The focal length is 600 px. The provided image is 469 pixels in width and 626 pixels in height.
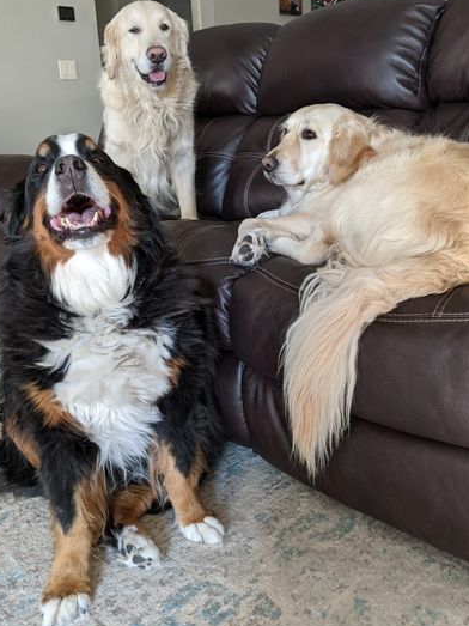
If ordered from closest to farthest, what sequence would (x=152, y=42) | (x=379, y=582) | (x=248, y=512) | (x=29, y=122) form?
1. (x=379, y=582)
2. (x=248, y=512)
3. (x=152, y=42)
4. (x=29, y=122)

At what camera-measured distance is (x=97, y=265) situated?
4.24 feet

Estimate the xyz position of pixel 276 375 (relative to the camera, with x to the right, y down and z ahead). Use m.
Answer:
(0.10, 0.15, 1.41)

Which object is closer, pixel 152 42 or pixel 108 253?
pixel 108 253

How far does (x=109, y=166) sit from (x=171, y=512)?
85 cm

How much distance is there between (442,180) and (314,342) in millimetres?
576

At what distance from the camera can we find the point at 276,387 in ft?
4.95

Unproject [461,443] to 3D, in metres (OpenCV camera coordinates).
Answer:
(0.41, 0.23, 1.09)

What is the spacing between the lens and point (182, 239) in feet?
5.91

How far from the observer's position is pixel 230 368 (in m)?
1.65

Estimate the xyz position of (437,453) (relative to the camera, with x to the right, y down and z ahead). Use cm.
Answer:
(39, 27, 115)

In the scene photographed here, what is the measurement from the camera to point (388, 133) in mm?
1858

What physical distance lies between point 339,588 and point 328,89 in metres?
1.74

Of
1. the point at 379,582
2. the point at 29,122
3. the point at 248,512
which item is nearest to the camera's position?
the point at 379,582

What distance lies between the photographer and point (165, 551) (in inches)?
53.8

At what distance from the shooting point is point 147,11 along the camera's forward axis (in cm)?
233

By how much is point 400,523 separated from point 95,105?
3802 mm

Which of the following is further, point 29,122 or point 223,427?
point 29,122

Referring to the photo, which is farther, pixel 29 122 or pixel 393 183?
pixel 29 122

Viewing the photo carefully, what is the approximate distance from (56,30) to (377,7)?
8.53 feet

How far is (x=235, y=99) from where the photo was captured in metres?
2.66

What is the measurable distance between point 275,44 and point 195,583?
2.09m

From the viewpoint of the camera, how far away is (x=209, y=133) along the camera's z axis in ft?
8.98
